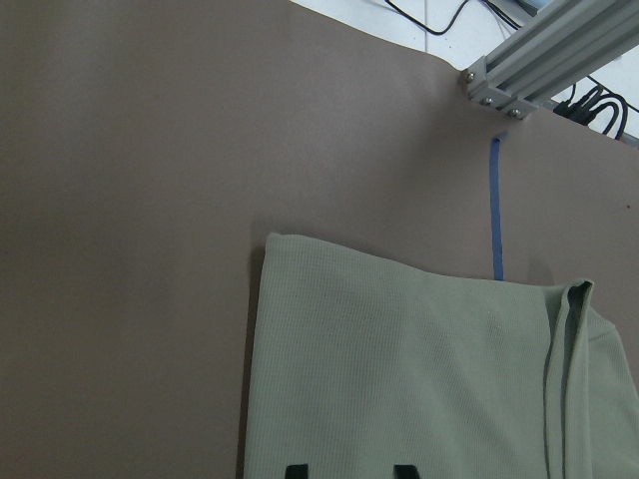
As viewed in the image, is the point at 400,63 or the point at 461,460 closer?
the point at 461,460

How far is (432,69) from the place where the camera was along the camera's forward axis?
40.6 cm

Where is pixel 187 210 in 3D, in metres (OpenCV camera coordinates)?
(-0.080, -0.019, 0.279)

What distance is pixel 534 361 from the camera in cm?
36.4

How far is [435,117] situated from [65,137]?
0.913 ft

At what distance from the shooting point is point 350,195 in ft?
1.095

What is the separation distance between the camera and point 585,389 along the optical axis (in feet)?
1.239

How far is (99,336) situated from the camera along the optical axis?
0.791 ft

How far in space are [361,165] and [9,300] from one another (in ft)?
0.770

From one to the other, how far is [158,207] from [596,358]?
1.227ft

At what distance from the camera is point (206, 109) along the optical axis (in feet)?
0.991

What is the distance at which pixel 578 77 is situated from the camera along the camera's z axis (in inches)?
14.87

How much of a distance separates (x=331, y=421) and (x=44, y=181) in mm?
212

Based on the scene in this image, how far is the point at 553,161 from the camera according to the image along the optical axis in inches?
17.58

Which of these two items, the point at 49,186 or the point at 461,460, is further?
the point at 461,460

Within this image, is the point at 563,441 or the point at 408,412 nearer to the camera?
the point at 408,412

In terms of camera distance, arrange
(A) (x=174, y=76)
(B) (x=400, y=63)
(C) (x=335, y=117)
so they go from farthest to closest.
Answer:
(B) (x=400, y=63), (C) (x=335, y=117), (A) (x=174, y=76)

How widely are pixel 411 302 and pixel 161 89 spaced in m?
0.219

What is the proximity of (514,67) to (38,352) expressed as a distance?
38.6 cm

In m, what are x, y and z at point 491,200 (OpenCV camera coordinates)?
(0.146, -0.036, 0.394)

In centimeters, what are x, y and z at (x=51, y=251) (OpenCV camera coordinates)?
(-14.0, 0.5, 24.2)

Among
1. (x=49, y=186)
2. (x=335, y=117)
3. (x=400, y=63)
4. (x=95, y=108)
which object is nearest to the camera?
(x=49, y=186)

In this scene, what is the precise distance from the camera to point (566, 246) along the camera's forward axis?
421 millimetres
